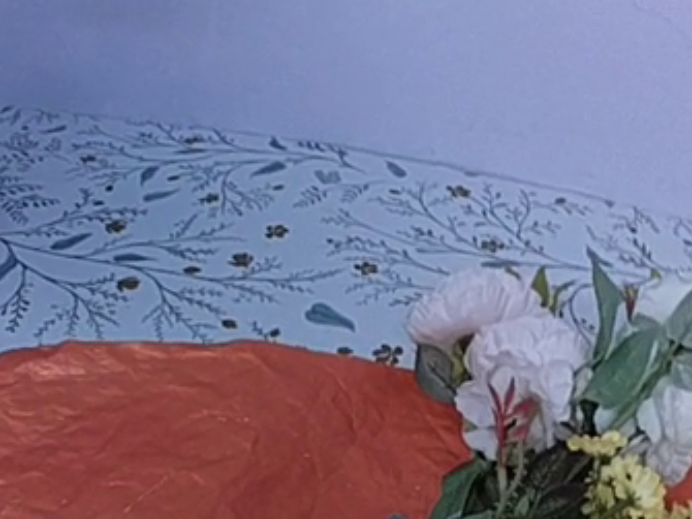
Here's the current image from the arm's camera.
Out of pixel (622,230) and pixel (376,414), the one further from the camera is pixel (622,230).
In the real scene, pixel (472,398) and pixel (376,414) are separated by 2.2 inches, point to point.
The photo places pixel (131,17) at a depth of 23.2 inches.
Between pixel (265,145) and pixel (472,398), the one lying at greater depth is pixel (265,145).
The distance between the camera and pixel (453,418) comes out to 13.3 inches.
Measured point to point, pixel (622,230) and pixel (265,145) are 11.8 inches apart.
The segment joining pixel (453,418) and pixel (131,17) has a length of 18.1 inches.
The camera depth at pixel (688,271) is 17.8 inches.
